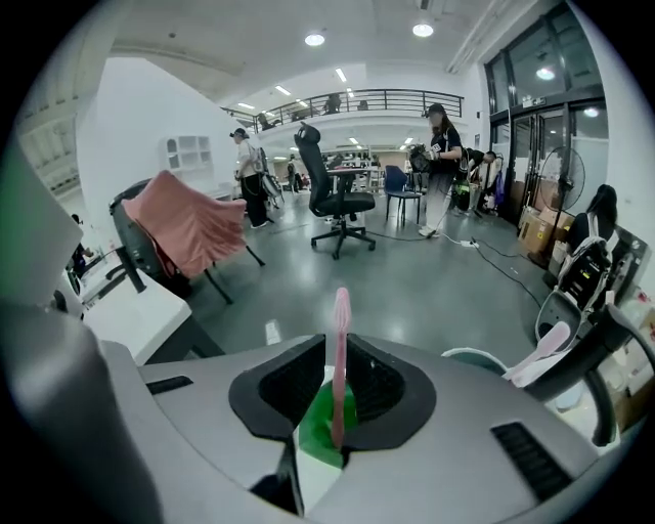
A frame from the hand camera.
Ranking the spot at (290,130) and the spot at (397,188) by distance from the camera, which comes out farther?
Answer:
The spot at (290,130).
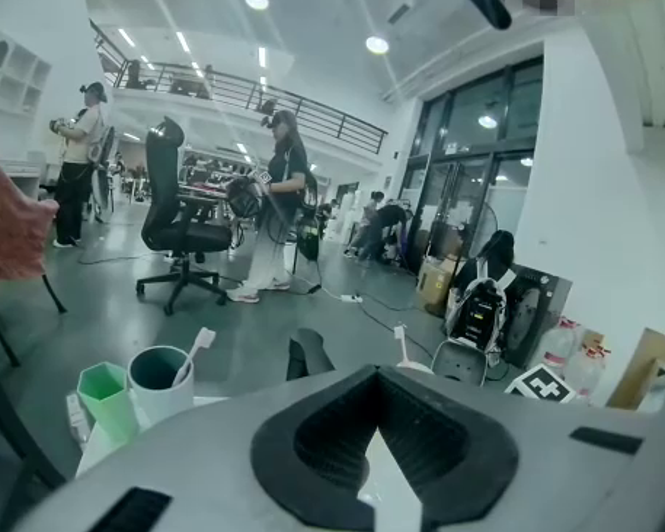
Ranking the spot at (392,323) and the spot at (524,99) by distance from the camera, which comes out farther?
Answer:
The spot at (524,99).
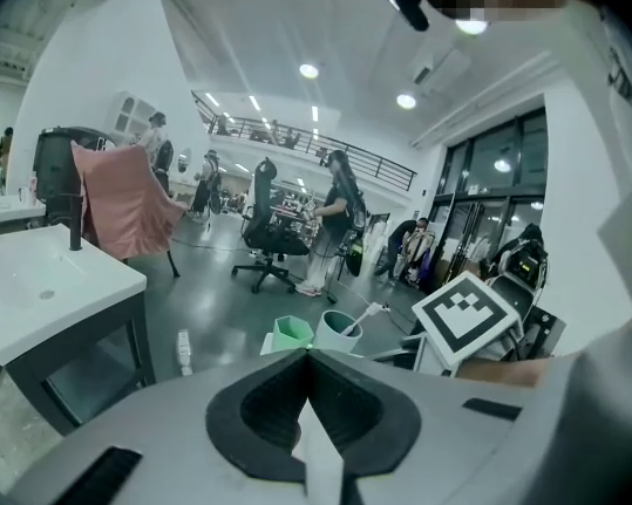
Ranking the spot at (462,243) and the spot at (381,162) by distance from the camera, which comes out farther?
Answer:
The spot at (381,162).
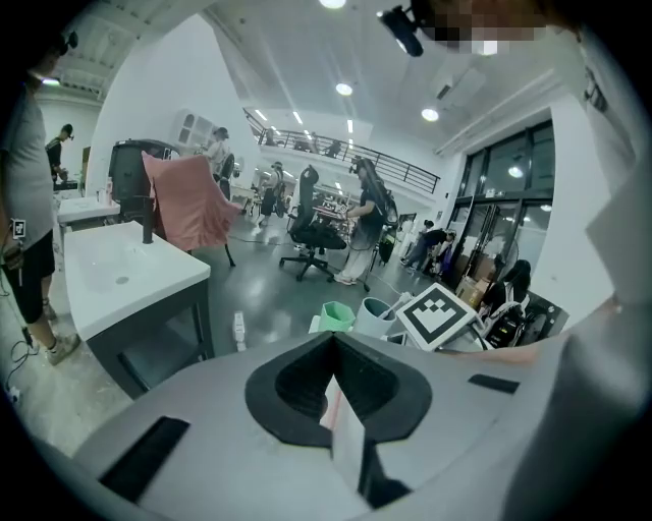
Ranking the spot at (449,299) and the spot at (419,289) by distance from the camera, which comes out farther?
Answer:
The spot at (419,289).
